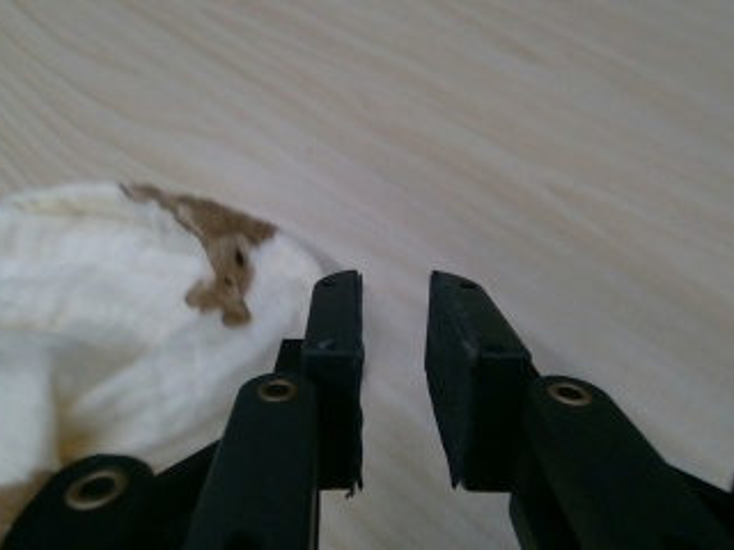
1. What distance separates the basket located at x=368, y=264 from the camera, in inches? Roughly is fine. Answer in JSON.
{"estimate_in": null}
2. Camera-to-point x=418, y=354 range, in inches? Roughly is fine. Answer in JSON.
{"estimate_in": 6}
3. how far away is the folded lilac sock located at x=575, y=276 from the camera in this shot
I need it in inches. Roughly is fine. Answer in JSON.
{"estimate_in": null}
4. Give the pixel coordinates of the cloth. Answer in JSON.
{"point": [30, 310]}
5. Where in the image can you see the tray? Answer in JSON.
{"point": null}
